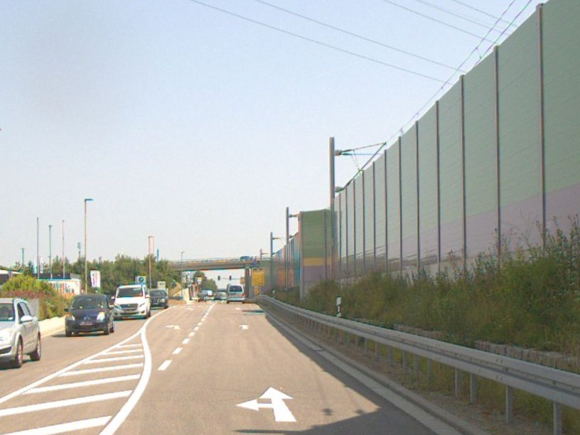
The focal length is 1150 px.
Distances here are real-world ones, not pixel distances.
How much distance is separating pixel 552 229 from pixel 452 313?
2.48 m

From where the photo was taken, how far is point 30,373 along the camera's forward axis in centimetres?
2221

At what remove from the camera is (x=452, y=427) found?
43.4 ft

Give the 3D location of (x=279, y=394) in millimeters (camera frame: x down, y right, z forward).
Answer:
(2509, -155, 16971)

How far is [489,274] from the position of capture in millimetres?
23202

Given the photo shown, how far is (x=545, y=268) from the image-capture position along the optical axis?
62.9ft

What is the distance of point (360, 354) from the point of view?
27.5 meters

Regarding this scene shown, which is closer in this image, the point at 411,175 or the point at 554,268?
the point at 554,268

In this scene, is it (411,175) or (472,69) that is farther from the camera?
(411,175)

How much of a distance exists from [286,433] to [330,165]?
59.4m

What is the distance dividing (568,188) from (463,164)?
9.07 metres

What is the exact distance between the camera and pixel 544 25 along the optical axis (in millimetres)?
22871

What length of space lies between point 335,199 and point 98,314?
25404 mm

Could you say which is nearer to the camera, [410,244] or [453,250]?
[453,250]

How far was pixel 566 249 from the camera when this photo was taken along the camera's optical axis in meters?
20.2

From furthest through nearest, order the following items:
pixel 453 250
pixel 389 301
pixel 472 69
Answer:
pixel 389 301 → pixel 453 250 → pixel 472 69

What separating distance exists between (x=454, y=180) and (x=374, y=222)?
17.1 meters

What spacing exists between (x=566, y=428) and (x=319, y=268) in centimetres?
6516

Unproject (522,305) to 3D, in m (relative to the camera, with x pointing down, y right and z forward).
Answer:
(1.43, 3.94, 19.58)

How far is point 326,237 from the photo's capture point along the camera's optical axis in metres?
76.3

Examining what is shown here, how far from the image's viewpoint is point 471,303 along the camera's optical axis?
82.3ft

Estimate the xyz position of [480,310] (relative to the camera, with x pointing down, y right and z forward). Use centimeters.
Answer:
(182, 389, 2356)

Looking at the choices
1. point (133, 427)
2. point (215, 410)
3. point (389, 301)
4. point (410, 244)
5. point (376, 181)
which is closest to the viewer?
point (133, 427)
